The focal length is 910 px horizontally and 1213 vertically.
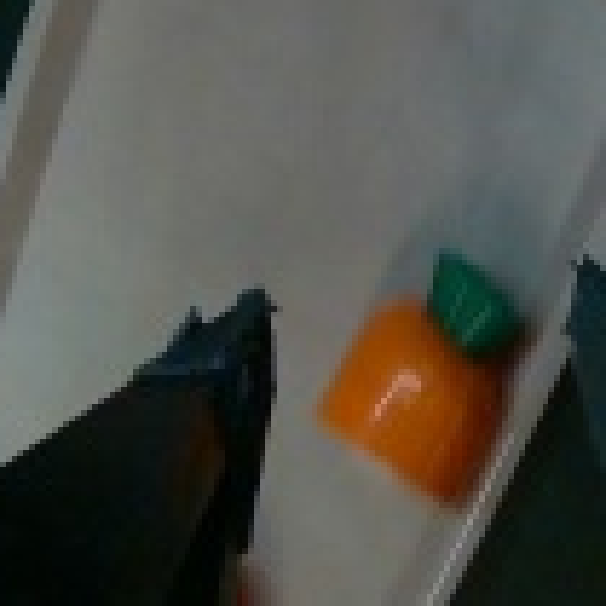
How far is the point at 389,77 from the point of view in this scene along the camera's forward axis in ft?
0.809

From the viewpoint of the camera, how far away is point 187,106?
274mm

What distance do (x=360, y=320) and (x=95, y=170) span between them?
94 mm

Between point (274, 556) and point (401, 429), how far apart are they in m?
0.071

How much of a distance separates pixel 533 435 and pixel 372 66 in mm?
90

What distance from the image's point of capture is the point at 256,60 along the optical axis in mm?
262

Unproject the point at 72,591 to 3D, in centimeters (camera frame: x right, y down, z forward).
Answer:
(-1.9, 1.8, 7.9)

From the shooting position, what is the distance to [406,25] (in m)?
0.242

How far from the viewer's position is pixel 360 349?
24.6 centimetres

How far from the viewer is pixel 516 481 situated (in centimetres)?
25.9

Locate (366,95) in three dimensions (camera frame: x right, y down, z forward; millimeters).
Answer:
(18, -43, 250)

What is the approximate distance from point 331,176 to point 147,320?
7.5cm

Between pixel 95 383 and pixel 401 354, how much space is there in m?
0.118

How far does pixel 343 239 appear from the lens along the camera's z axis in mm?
261

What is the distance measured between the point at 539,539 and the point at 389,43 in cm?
11.4

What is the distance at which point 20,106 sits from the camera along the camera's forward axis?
0.294 meters

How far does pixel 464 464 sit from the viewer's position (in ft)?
0.796

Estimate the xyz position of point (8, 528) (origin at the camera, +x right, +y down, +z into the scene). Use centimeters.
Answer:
(-2.7, 1.6, 8.8)
